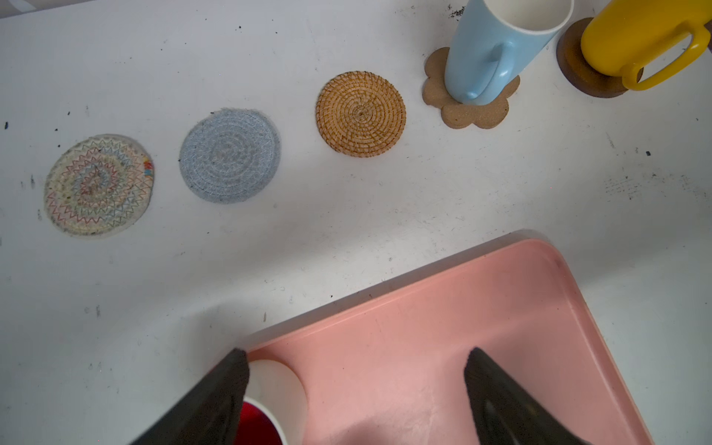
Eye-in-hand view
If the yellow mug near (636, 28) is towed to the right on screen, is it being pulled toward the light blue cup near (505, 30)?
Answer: no
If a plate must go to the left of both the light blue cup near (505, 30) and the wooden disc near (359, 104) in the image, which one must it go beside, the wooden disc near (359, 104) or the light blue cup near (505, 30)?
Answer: the wooden disc
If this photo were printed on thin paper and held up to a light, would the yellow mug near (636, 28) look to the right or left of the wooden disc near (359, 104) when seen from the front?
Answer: right
